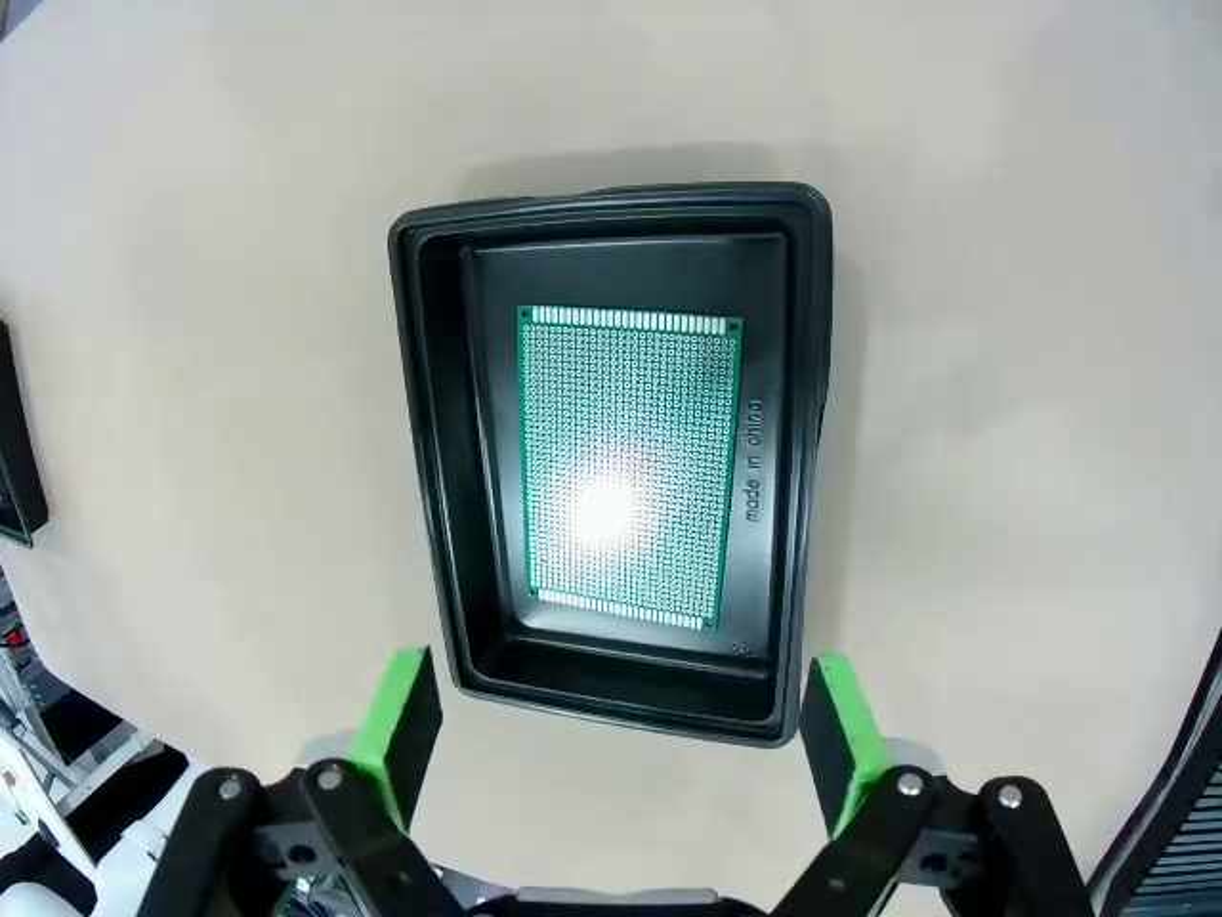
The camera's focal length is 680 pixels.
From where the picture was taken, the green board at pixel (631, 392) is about 23.7 cm away.
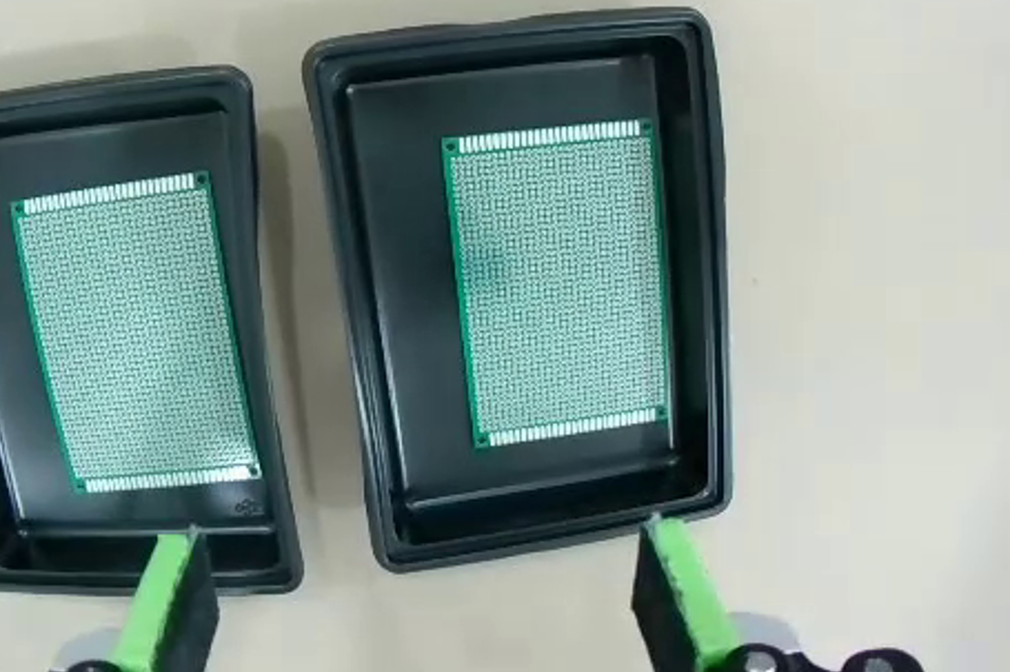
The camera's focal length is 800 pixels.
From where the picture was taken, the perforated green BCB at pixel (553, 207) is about 28.9 cm away.
